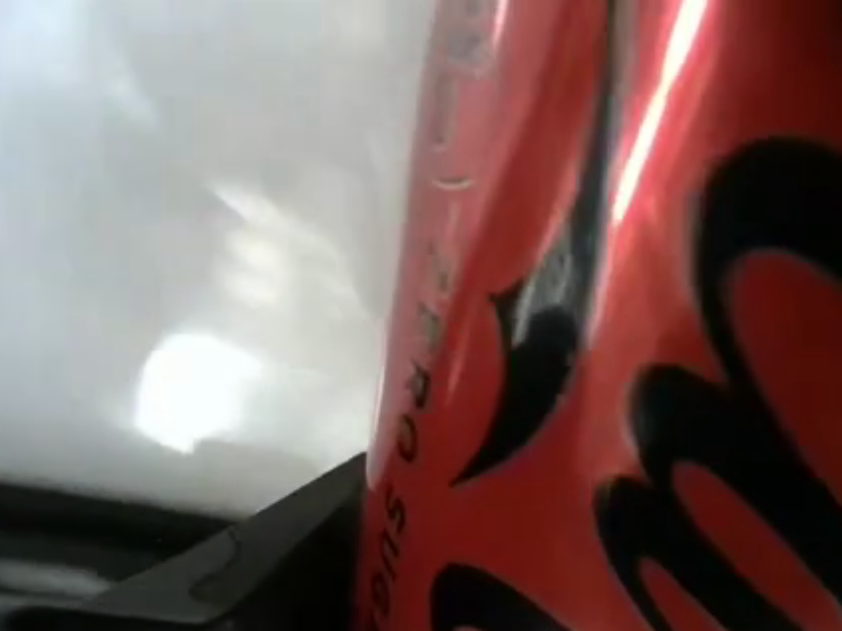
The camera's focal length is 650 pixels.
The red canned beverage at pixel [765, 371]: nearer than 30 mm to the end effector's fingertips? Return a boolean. false
